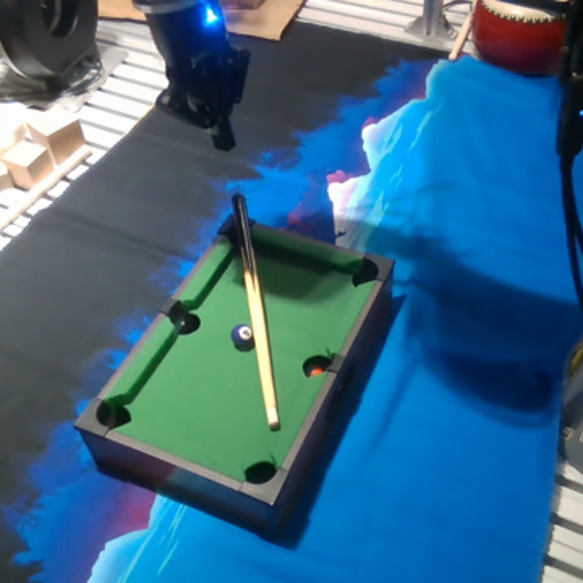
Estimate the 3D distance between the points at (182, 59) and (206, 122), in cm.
7.2
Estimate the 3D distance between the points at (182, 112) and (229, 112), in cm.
6.9
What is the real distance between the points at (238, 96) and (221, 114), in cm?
2.7
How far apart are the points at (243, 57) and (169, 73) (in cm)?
9.3
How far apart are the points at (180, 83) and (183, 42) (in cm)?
4.3
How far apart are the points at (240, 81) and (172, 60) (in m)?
0.095
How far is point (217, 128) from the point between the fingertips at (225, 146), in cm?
3.2
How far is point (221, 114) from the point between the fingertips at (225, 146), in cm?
4.0
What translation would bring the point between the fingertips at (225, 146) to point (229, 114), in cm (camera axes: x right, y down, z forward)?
0.7, -2.9, -3.0
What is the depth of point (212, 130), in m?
0.807
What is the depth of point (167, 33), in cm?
71.2
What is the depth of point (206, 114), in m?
0.794
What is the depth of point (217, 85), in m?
0.784
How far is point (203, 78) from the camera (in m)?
0.753
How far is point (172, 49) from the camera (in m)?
0.723
